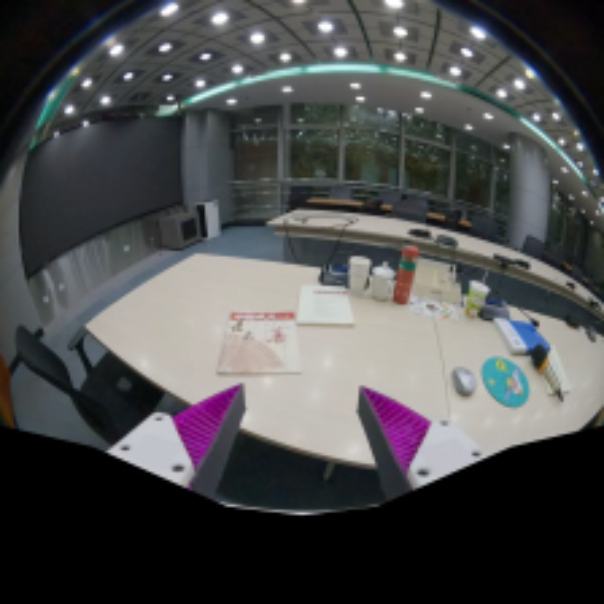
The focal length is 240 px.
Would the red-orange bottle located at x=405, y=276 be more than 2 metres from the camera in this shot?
Nope.
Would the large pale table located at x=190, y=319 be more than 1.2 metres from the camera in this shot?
Nope.
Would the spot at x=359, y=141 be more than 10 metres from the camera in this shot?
Nope.
